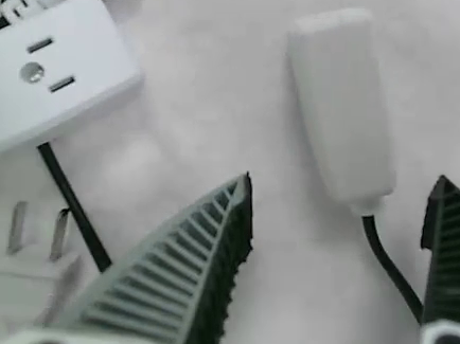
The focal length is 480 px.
The estimated length of the loose white plug is 6.7 centimetres.
The real-world width of the loose white plug is close to 2.7 centimetres.
The loose white plug lies at roughly 15.4 centimetres from the camera.
